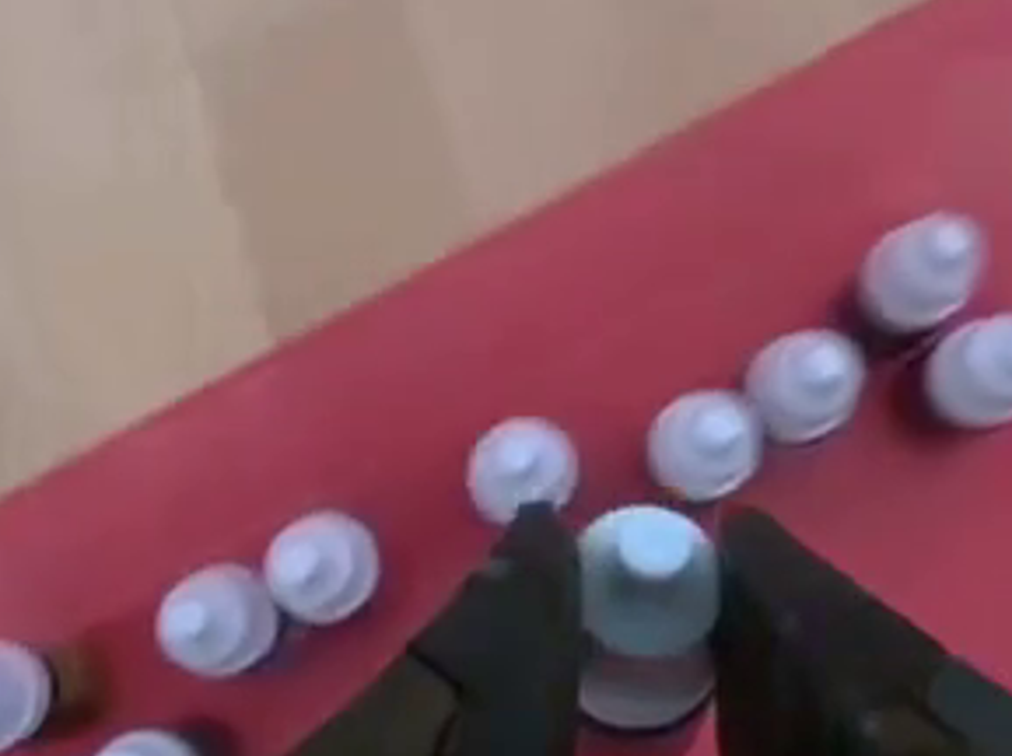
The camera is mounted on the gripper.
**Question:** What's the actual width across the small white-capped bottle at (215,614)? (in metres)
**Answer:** 0.018 metres

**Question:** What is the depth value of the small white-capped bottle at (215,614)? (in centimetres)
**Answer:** 17.9 centimetres

